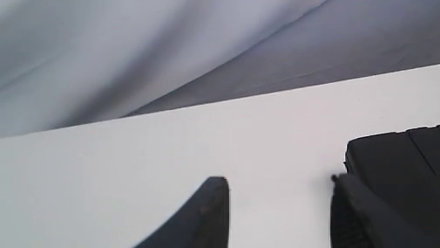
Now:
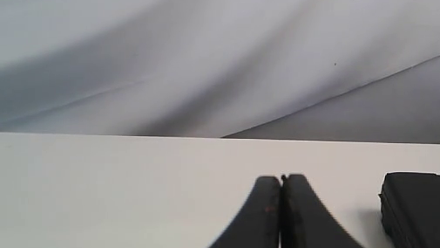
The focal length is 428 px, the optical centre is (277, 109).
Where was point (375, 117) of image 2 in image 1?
[334, 36]
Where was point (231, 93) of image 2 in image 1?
[178, 42]
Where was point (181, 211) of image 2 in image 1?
[149, 217]
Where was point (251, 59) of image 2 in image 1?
[191, 2]
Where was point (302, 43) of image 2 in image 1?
out of view
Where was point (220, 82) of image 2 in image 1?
[163, 33]
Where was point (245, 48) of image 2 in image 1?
out of view
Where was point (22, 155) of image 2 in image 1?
out of view
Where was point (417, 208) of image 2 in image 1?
[381, 184]
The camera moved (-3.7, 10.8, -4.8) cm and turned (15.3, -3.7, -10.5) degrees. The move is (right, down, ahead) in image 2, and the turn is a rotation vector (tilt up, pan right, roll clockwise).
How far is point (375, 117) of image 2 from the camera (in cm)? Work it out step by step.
Match in image 1: (334, 36)
Lens distortion: small
Corrected for the turn = (334, 36) rotated by (-15.3, 3.7, 10.5) degrees = (364, 165)
Disparity in y = 165 - 117 = 48 px
Pixels from centre = 165 - 109 = 56 px
Depth = (focal length * move down - pixels from centre * move ahead) / disparity = (428 * 10.8 - 56 * (-4.8)) / 48 = (4622.4 - (-268.8)) / 48 = 4891.2 / 48 = 101.9 cm
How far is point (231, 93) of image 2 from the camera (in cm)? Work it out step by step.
Match in image 1: (178, 42)
Lens distortion: small
Corrected for the turn = (178, 42) rotated by (-15.3, 3.7, 10.5) degrees = (211, 142)
Disparity in y = 142 - 93 = 49 px
Pixels from centre = 142 - 109 = 33 px
Depth = (focal length * move down - pixels from centre * move ahead) / disparity = (428 * 10.8 - 33 * (-4.8)) / 49 = (4622.4 - (-158.4)) / 49 = 4780.8 / 49 = 97.6 cm
